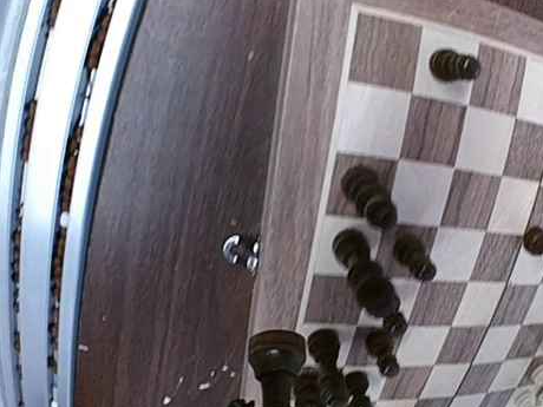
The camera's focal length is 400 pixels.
sensor-to-pixel x=262, y=270 distance - 193 millimeters
depth difference (pixel x=392, y=385 farther than pixel x=214, y=100) - 38 millimeters
measured distance pixel x=252, y=74 to pixel x=124, y=378 - 211 millimeters
pixel x=252, y=74 depth from viewpoint - 183 millimeters
